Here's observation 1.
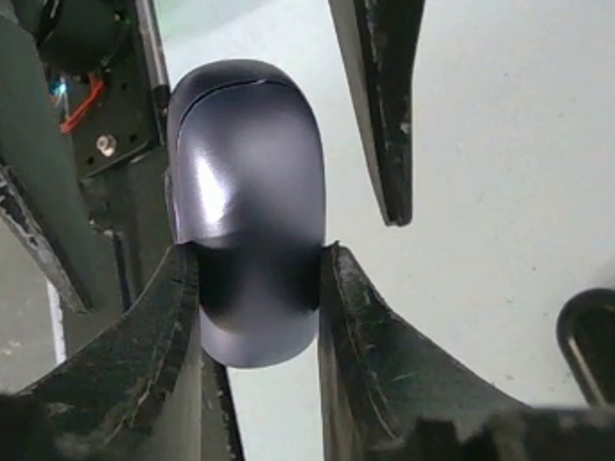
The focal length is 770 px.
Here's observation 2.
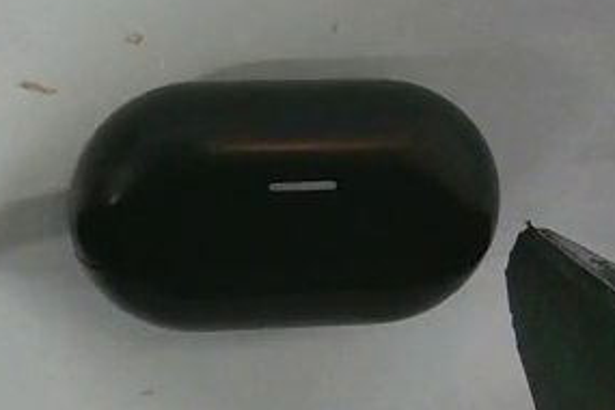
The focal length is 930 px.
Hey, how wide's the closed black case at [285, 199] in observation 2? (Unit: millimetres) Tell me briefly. I'd say 39 millimetres.
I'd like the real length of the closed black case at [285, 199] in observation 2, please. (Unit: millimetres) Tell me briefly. It's 66 millimetres long.
